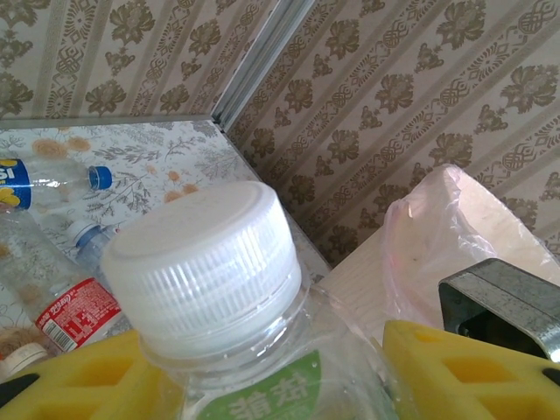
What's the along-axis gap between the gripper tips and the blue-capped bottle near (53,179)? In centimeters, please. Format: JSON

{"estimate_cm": 29.1}

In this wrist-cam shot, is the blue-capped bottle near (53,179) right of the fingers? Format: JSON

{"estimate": false}

